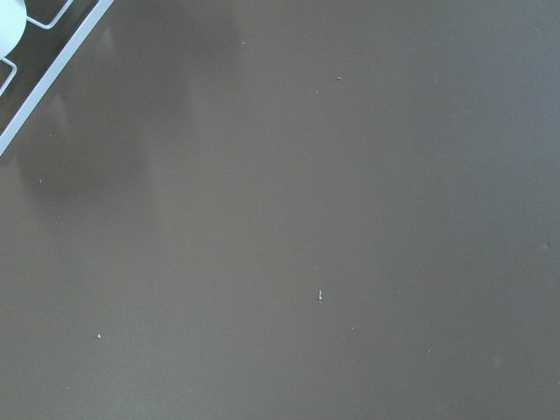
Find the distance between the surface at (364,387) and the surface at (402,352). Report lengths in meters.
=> 0.047 meters
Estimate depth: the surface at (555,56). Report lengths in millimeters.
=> 352 millimeters
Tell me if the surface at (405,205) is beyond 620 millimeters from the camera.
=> No
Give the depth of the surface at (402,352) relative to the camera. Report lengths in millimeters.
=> 369 millimeters
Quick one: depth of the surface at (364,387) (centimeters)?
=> 37.2 centimeters
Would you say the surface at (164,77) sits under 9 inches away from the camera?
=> No
